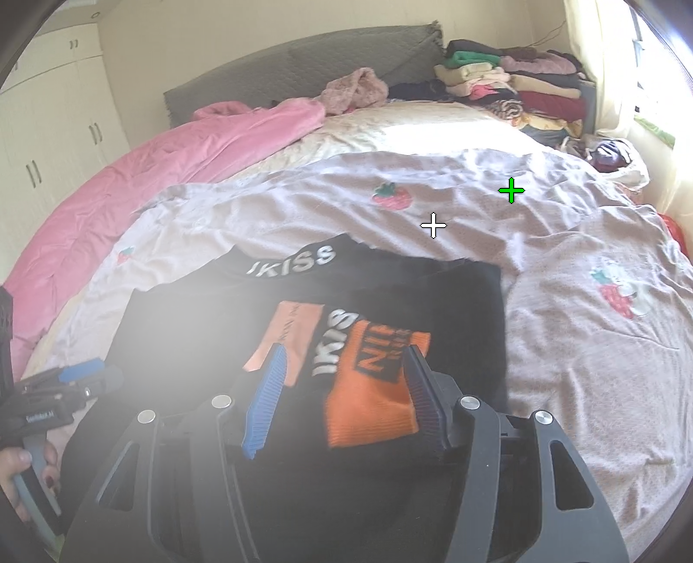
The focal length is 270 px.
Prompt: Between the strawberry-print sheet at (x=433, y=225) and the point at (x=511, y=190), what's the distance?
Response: Just about 15.2 centimetres.

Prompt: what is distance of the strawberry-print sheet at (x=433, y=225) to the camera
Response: I'd estimate 28.3 centimetres.

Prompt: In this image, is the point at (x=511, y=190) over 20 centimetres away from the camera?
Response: yes

